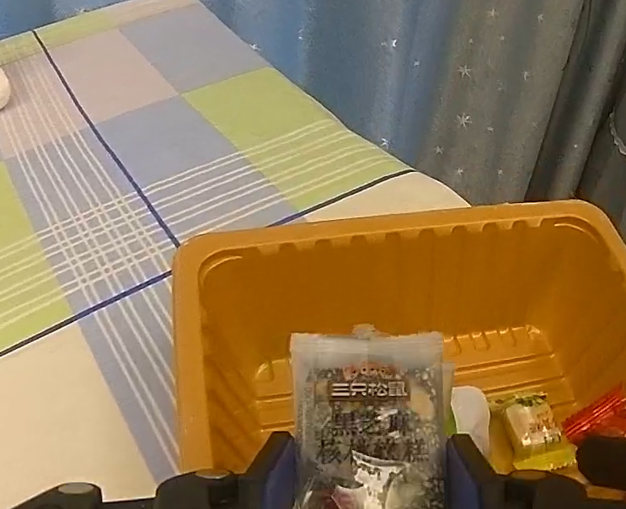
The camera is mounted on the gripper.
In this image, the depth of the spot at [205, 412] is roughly 21.7 centimetres.
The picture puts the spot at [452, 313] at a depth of 31.6 centimetres.
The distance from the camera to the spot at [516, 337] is 32.3 centimetres.
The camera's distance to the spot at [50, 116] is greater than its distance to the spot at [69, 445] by 19.2 centimetres.
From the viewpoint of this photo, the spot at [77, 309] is 33.2 centimetres away.
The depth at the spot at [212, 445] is 21.0 centimetres.
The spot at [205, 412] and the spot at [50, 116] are 34.6 centimetres apart.
